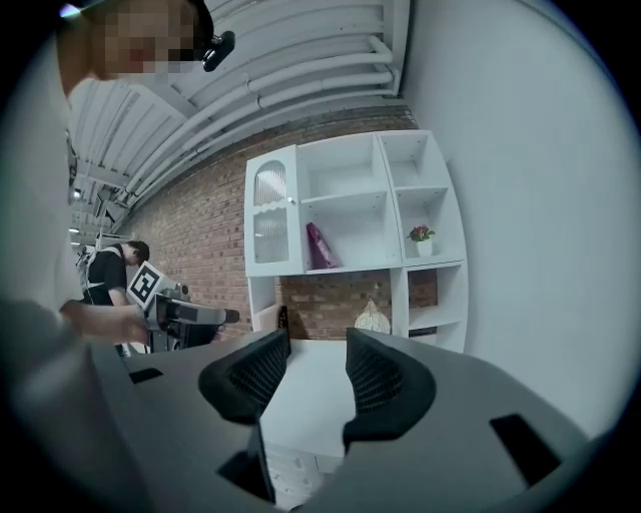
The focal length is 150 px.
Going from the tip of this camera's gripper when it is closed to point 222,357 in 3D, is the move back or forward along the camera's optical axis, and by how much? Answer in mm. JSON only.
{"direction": "back", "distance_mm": 51}

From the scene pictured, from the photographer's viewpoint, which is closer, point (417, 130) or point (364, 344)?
point (364, 344)

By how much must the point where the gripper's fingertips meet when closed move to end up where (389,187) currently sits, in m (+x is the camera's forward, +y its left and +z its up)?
(0.476, -0.313, 0.343)

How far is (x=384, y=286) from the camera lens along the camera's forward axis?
86.8 centimetres

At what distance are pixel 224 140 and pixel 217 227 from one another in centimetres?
91.4

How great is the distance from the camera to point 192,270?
1.180 m

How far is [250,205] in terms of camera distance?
0.711 meters

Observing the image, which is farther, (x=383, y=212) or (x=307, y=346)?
(x=307, y=346)

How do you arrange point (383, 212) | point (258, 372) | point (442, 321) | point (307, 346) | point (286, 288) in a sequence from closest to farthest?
point (258, 372), point (442, 321), point (383, 212), point (307, 346), point (286, 288)

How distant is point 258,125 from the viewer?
109.3cm

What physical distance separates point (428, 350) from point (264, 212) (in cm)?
75.3

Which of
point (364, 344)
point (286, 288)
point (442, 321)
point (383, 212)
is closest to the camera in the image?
point (364, 344)

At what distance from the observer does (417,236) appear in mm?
620

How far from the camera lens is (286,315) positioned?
0.873 metres

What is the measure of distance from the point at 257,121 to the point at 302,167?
0.807 meters

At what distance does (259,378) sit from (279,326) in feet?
2.769

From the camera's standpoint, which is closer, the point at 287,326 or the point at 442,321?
the point at 442,321

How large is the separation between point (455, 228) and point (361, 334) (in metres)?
0.732

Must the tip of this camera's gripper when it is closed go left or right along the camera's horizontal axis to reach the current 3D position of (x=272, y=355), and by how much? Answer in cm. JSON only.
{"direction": "left", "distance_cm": 2.2}

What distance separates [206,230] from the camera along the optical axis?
1159 millimetres

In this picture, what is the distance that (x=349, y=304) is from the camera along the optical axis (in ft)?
2.972

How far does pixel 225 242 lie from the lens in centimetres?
110.8

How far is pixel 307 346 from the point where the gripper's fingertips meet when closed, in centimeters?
91.7

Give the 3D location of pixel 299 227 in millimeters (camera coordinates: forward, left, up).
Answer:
(644, 78, 119)

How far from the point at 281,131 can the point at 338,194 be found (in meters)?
1.016

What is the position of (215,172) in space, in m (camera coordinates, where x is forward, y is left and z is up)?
(1.190, 0.985, 0.798)

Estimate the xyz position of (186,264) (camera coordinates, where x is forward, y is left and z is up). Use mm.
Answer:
(1203, 1279, -84)
